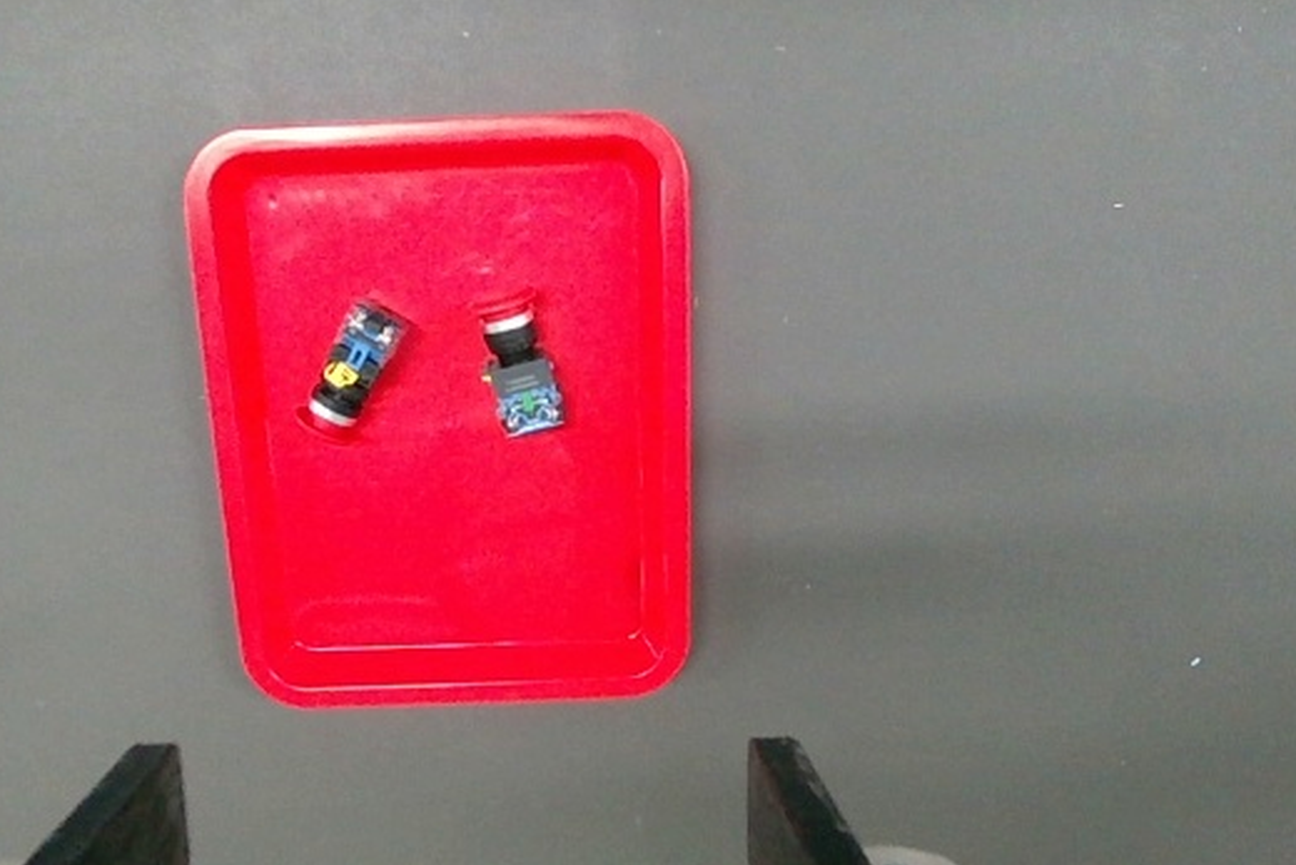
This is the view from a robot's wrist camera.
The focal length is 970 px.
**How wide should I open the fingers to get around the red tray at (427, 554)?
(A) 266 mm
(B) 474 mm**
A

